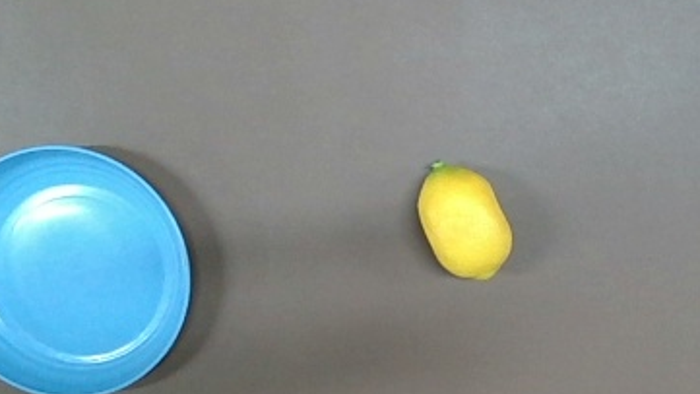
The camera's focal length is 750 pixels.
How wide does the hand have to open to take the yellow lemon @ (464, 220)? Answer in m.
0.061 m

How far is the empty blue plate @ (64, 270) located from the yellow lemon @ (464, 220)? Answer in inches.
12.8 in

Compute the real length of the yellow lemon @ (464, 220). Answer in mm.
94 mm

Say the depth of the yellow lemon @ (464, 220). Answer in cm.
52.9 cm

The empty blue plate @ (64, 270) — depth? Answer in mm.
591 mm

